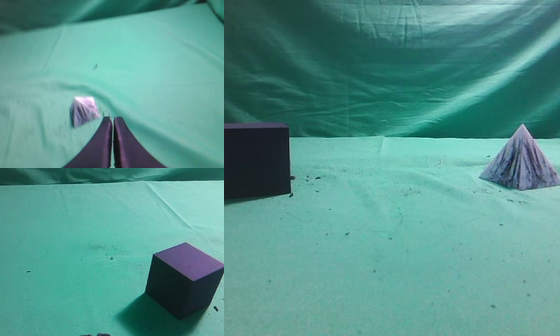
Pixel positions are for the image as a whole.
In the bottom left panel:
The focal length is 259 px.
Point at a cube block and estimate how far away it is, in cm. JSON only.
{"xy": [185, 279], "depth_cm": 27.6}
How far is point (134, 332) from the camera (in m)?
0.293
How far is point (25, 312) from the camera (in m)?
0.315
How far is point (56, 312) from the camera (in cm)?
31.6
